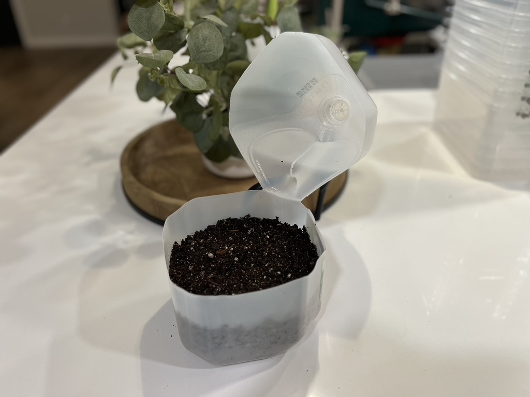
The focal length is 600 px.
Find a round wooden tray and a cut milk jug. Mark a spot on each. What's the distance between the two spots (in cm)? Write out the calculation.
Round wooden tray: at (181, 173), depth ≈ 78.4 cm
Cut milk jug: at (289, 165), depth ≈ 59.1 cm
Gap in the image plane ≈ 13.4 cm
Depth gap = 78.4 - 59.1 = 19.3 cm
Straight-line distance = sqrt(gap in the image plane^2 + depth gap^2) = sqrt(13.4^2 + 19.3^2) = 23.5 cm
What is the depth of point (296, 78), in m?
0.559
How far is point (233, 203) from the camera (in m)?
0.594
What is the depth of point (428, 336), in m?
0.550
